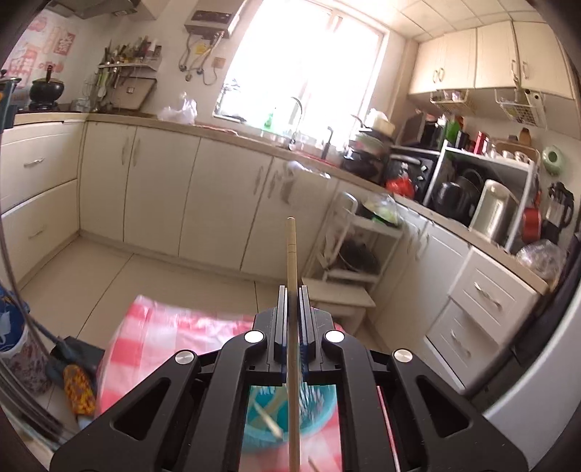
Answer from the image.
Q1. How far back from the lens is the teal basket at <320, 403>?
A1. roughly 7.5 in

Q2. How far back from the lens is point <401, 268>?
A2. roughly 41.8 in

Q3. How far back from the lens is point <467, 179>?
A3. roughly 38.0 in

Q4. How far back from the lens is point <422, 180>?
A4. roughly 47.0 in

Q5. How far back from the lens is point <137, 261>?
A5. roughly 42.2 in

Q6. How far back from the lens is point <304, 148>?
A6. roughly 61.9 in

